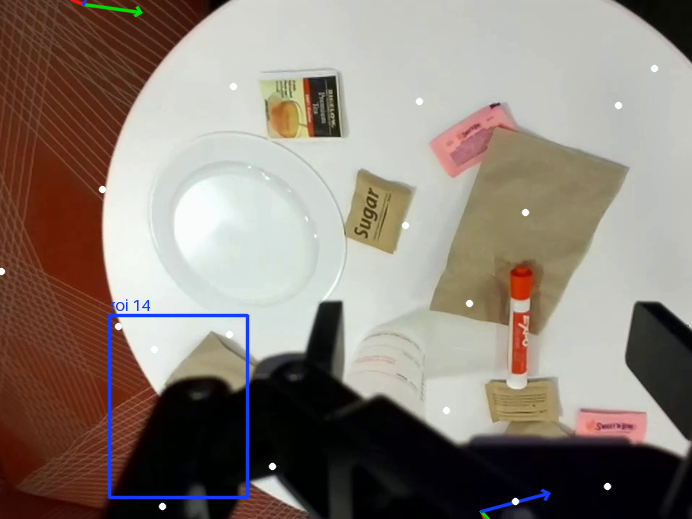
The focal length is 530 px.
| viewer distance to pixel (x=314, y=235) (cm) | 46.9 |
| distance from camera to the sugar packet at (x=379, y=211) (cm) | 44.4 |
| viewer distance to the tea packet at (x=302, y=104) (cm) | 42.1 |
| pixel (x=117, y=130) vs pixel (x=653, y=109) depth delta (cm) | 39.8 |
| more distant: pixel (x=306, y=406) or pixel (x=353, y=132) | pixel (x=353, y=132) |
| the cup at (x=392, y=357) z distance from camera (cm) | 44.4 |
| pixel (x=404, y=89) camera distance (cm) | 40.1 |
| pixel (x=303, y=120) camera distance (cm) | 42.6 |
